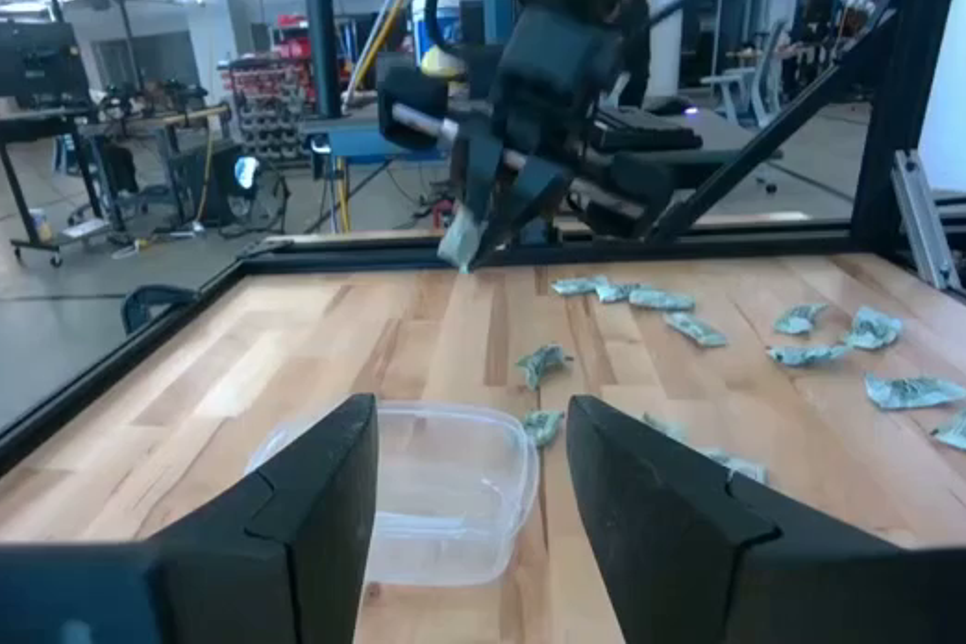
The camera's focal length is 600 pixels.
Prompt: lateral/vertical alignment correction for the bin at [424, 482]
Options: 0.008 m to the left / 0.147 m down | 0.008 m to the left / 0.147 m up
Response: 0.008 m to the left / 0.147 m down

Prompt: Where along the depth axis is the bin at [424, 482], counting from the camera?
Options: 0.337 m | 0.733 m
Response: 0.337 m

